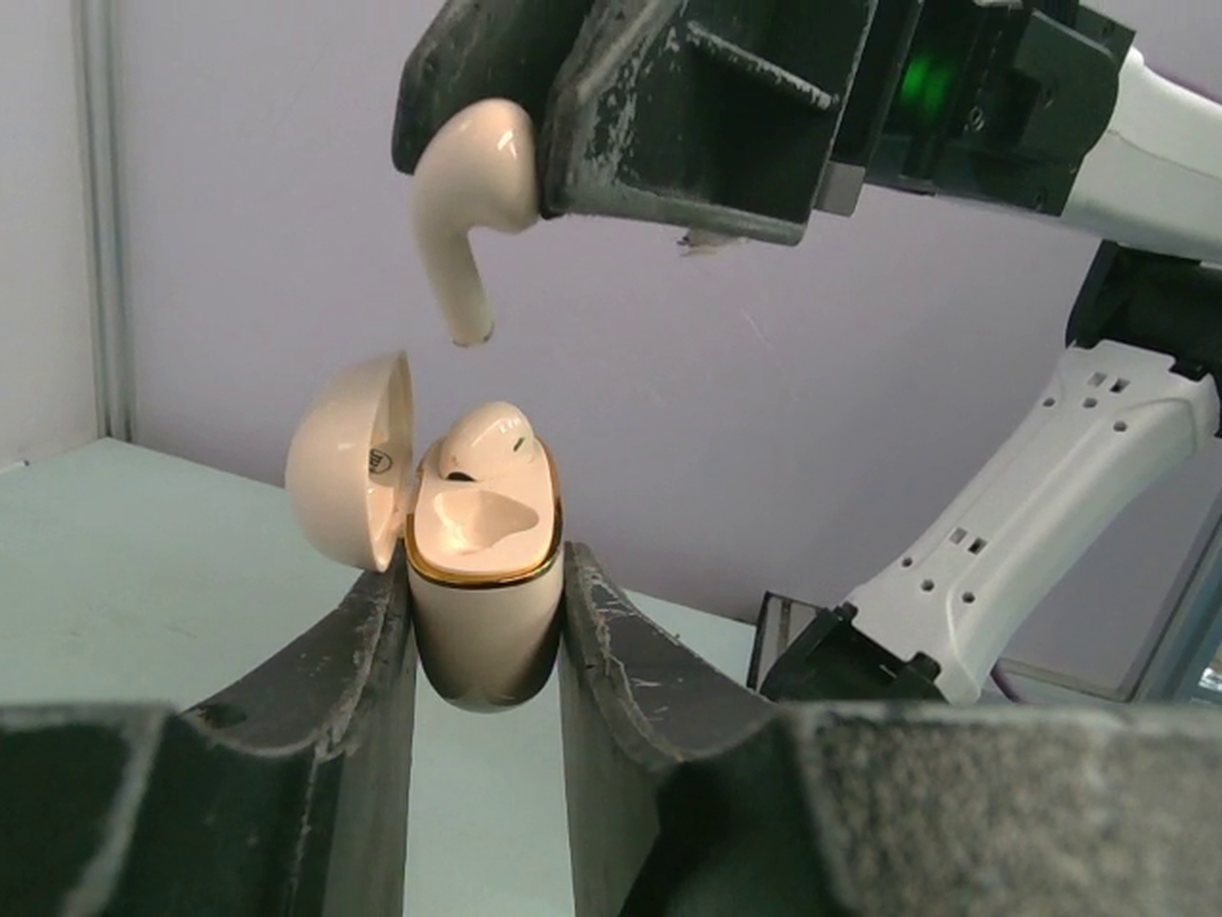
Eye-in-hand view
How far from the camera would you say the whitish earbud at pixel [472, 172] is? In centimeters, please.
9.0 cm.
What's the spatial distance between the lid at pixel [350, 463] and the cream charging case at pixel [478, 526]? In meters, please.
0.020 m.
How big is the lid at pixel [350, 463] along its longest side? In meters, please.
0.030 m.
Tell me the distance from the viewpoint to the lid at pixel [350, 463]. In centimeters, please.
10.9 cm.
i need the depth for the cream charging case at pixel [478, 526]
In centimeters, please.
11.5 cm.
